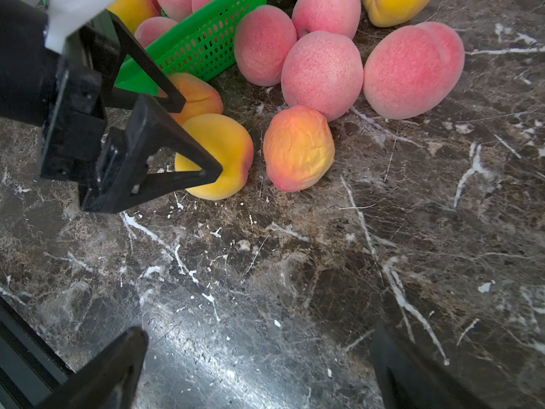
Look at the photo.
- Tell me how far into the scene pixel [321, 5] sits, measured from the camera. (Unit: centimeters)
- That's 25.4 cm.
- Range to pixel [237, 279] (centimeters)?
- Around 24.6 cm.
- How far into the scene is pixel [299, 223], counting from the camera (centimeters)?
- 25.4 cm, roughly.
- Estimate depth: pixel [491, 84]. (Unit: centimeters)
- About 27.0 cm from the camera.
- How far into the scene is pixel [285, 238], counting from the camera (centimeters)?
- Depth: 25.1 cm.
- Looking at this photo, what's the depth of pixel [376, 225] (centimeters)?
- Looks like 24.3 cm.
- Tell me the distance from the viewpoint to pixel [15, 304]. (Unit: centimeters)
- Maybe 27.4 cm.
